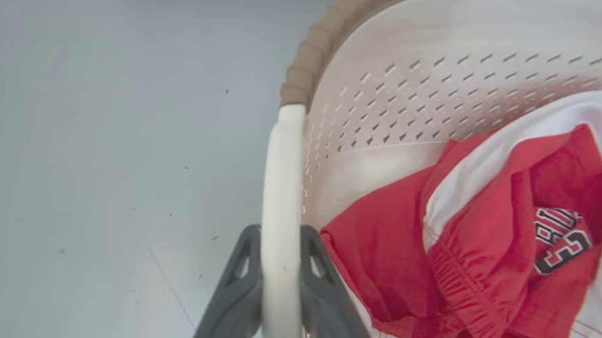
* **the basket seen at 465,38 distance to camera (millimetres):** 159
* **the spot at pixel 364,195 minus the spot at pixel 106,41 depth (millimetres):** -73
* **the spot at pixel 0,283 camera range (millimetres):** 246
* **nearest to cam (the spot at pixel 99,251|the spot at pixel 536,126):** spot at pixel 536,126
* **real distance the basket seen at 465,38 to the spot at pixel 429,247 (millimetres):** 106
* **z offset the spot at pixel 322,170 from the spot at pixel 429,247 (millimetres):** 42
